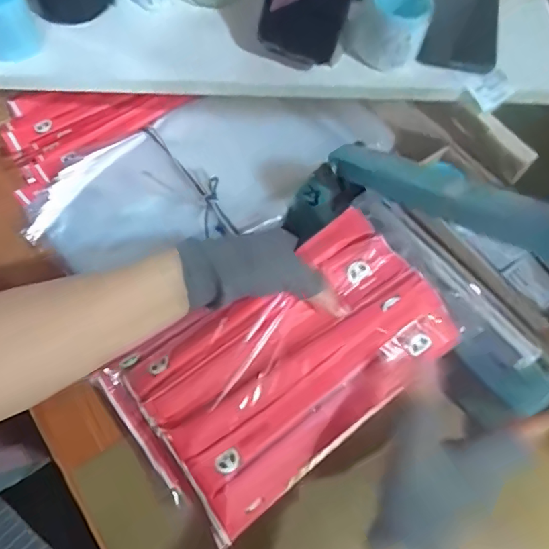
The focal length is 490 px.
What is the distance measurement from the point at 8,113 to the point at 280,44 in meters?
0.317

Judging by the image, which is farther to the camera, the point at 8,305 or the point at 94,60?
the point at 94,60

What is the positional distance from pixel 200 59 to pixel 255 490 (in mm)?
413

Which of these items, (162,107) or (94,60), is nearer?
(94,60)

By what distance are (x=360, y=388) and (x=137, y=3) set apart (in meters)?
0.455

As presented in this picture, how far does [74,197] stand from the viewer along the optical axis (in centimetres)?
51.7

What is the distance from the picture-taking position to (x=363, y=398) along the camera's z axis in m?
0.370

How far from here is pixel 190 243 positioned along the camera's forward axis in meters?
0.377

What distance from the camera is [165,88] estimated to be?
498 mm

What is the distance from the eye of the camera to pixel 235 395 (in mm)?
370

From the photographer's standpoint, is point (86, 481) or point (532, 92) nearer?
point (86, 481)

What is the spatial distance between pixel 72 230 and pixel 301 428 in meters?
0.331

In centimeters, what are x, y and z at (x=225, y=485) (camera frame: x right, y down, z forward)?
(-3.7, 15.7, 35.4)

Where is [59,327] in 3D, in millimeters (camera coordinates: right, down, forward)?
(-152, 38, 335)

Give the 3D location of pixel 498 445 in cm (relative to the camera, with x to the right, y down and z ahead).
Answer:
(14.6, 11.1, 32.0)

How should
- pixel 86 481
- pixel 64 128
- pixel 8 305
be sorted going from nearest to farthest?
pixel 8 305
pixel 86 481
pixel 64 128

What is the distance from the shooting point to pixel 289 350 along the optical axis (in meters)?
0.377

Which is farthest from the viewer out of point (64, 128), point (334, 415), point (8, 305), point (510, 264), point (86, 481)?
point (64, 128)

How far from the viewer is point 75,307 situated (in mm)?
340

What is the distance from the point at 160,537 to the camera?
1.330 feet

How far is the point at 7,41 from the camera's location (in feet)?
1.544

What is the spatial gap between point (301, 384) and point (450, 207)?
178 millimetres

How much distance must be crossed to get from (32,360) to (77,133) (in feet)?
1.062
